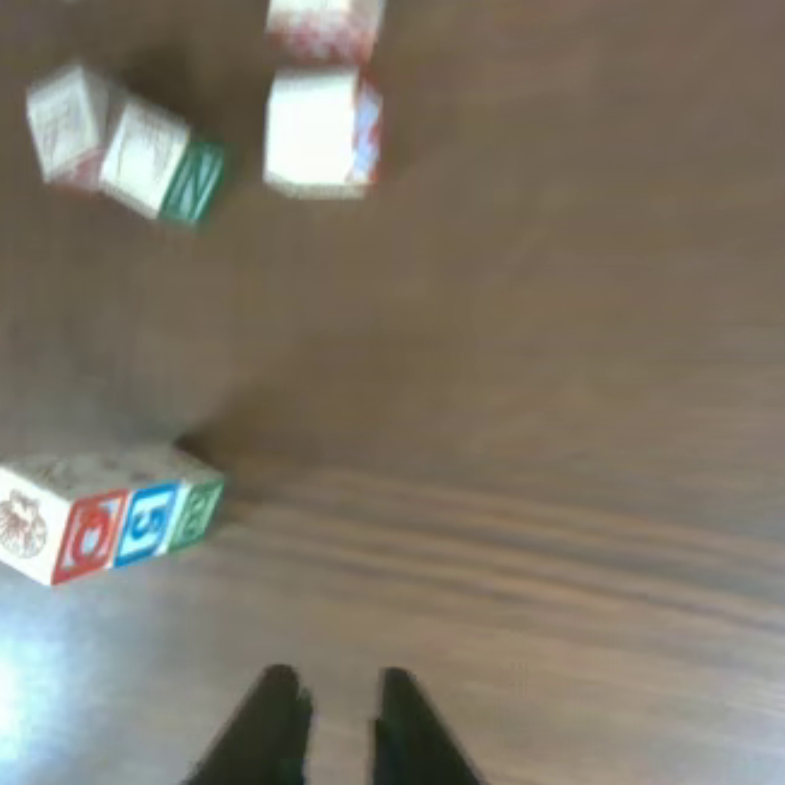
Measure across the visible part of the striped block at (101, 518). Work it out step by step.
Physical size ≈ 3.9 cm
Opposite edges: (97, 456), (105, 569)
Size in the image = √((105 − 97)² + (569 − 456)²) = 113 px
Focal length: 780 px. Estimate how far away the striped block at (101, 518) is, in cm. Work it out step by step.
Depth = focal length × physical size / size in the image = 780 × 3.9 / 113 = 26.9 cm
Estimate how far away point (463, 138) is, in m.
0.28
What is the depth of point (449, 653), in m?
0.29
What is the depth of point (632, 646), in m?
0.27
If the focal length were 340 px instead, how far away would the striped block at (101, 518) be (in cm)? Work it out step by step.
Depth = focal length × physical size / size in the image = 340 × 3.9 / 113 = 11.7 cm
